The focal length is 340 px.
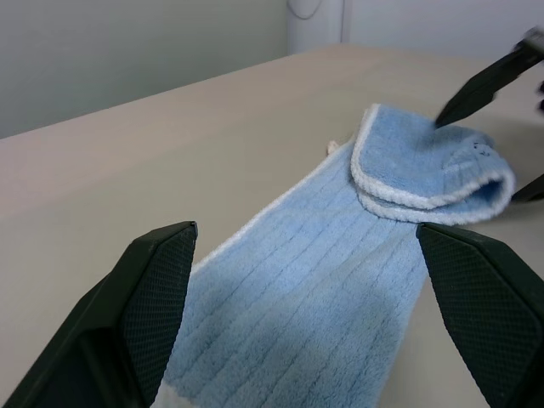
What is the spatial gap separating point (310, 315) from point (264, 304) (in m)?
0.023

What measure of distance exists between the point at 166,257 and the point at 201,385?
7.9cm

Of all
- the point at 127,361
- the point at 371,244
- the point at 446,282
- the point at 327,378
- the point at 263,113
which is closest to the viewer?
the point at 127,361

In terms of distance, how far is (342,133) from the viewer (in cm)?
32.4

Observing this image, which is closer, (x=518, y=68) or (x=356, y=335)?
(x=356, y=335)

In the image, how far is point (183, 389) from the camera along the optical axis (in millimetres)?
131

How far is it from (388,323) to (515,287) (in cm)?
9.6

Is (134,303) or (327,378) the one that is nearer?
(134,303)

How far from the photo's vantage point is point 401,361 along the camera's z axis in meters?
0.138

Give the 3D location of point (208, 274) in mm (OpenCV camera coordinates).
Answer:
(-34, 37, 178)

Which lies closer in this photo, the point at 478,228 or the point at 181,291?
the point at 181,291

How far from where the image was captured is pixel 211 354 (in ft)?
0.462

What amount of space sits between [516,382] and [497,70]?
229 mm

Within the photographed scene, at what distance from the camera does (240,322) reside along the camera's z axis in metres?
0.153

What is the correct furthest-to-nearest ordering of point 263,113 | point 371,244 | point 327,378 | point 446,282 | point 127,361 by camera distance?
1. point 263,113
2. point 371,244
3. point 327,378
4. point 446,282
5. point 127,361

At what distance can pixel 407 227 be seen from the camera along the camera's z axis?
20.8 centimetres

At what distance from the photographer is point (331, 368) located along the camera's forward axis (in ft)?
0.446

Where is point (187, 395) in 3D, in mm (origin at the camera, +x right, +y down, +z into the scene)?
(-33, 74, 129)

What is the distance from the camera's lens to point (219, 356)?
5.52 inches

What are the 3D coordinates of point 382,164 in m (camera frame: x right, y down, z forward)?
(0.079, -0.030, 0.242)

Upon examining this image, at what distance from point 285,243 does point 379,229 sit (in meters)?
0.060

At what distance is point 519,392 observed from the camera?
2.41 inches

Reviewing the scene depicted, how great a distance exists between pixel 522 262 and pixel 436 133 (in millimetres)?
228
